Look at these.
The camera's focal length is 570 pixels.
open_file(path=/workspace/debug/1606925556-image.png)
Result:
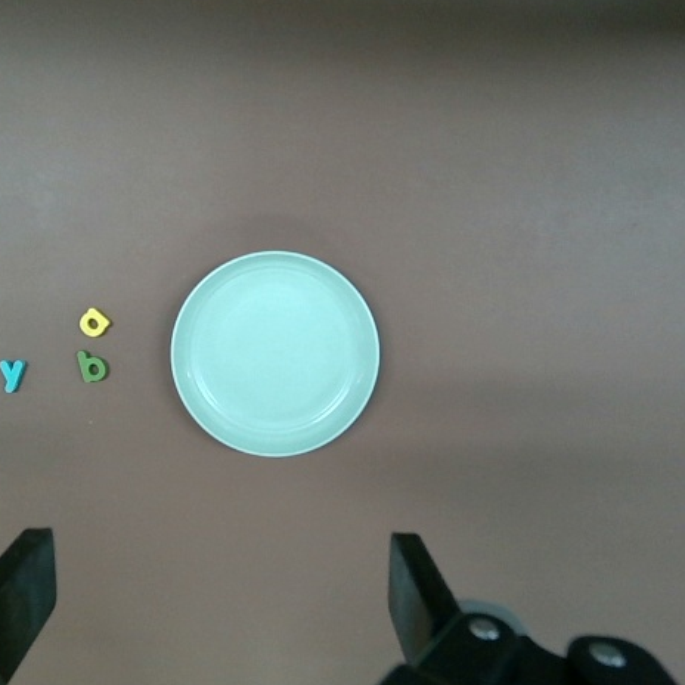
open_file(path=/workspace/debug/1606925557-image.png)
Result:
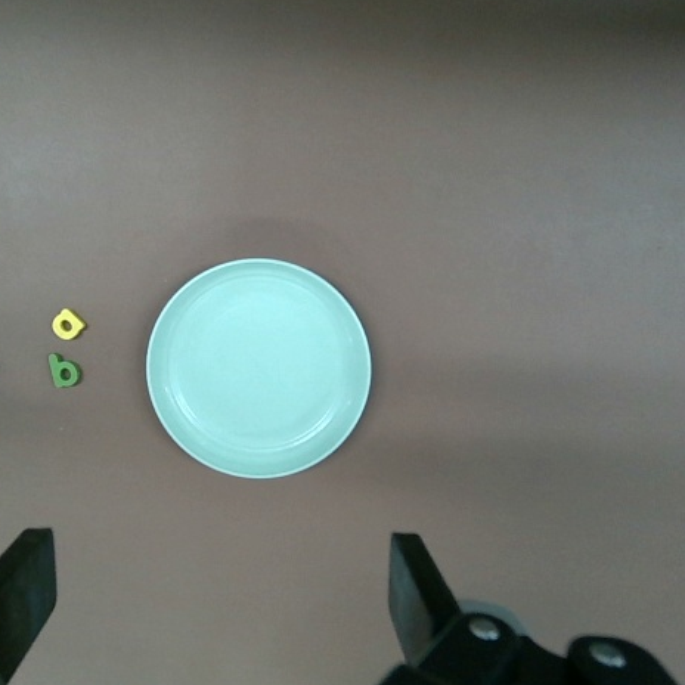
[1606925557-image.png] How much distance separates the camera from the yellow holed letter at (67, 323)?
The yellow holed letter at (67, 323) sits about 21.1 inches away.
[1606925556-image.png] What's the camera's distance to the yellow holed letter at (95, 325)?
Approximately 22.6 inches.
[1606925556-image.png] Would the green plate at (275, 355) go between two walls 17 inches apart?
yep
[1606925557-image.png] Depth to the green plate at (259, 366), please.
That's 20.7 inches.
